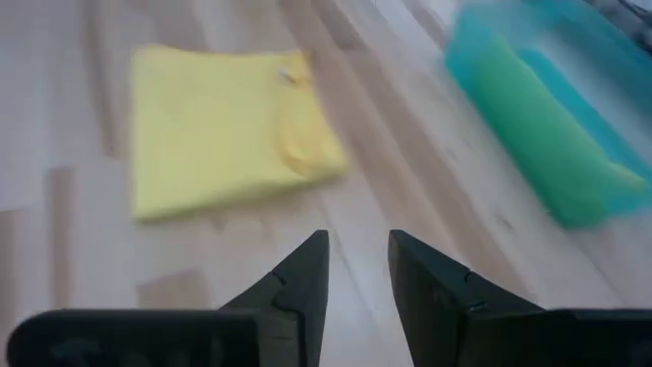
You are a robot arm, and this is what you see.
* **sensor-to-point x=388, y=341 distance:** 21 centimeters
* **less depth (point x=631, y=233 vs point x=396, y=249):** point x=396, y=249
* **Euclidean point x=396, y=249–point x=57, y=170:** 25 centimeters
